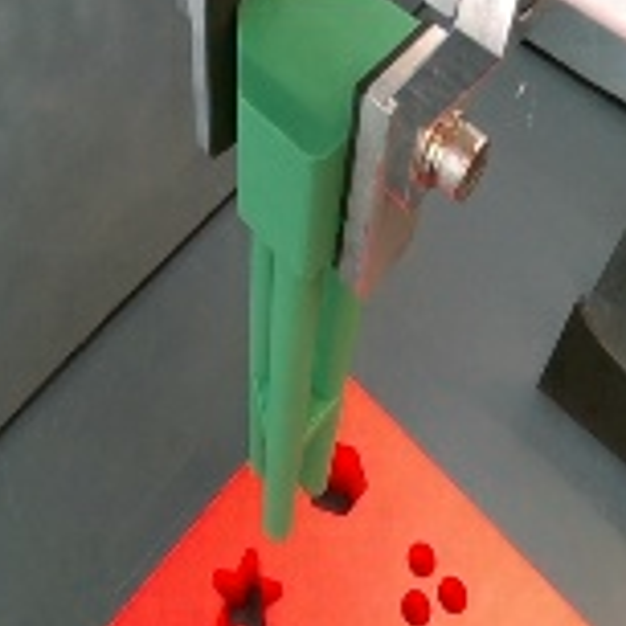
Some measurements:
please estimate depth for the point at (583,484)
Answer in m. around 0.418m
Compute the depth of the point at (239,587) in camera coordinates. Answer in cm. around 35.1cm
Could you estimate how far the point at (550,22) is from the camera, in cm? around 58.7cm
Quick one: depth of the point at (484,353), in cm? around 45.8cm
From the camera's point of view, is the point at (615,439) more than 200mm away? yes
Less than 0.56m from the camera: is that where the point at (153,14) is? yes
